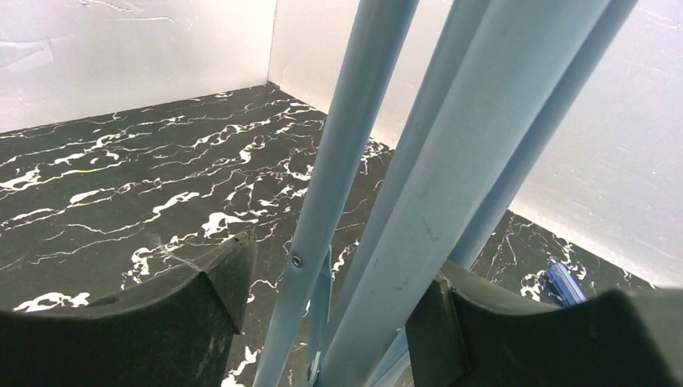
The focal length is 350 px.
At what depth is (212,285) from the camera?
9.9cm

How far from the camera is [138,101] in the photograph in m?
0.510

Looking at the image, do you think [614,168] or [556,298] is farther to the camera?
[614,168]

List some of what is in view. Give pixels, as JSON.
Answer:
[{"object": "folded tripod legs", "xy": [403, 185]}]

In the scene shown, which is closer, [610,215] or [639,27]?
[639,27]

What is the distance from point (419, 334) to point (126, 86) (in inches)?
21.62

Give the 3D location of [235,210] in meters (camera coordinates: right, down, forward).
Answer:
(-0.115, 0.015, 0.376)

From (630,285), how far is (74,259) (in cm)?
62.4

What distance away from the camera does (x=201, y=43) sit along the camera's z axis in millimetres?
566

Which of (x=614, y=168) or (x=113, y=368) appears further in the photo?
(x=614, y=168)

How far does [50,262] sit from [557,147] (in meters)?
0.602

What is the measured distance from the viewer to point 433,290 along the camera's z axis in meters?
0.091

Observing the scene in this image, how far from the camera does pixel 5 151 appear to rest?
359 millimetres

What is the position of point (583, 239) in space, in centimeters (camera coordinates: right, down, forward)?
(36.0, 6.4, 51.5)

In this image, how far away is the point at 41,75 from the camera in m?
0.411

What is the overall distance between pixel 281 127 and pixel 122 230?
0.305 metres

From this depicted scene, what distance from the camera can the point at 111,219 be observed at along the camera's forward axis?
32.3 cm

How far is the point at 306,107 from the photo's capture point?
659 mm
